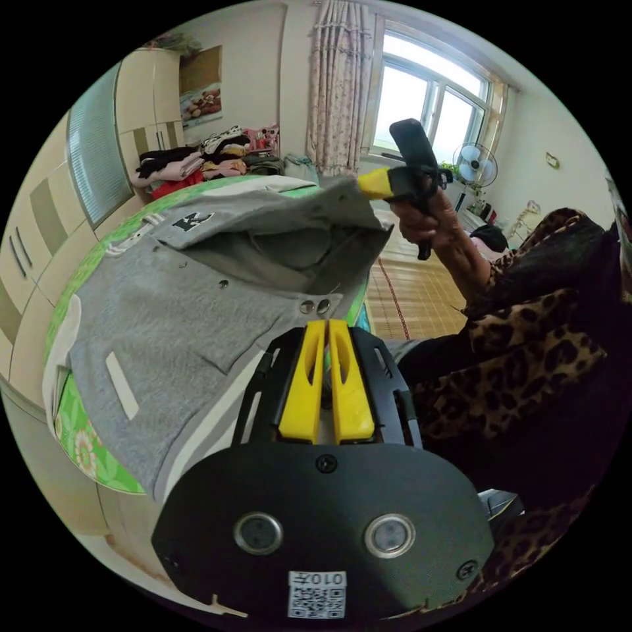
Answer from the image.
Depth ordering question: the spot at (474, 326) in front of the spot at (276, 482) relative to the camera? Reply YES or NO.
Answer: NO
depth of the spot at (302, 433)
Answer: 61 millimetres
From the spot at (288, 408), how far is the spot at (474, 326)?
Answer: 298 millimetres
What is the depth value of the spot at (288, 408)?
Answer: 69 millimetres
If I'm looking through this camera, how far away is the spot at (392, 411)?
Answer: 66 millimetres
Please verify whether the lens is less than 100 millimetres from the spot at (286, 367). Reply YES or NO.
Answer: YES
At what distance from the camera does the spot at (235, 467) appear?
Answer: 44 millimetres
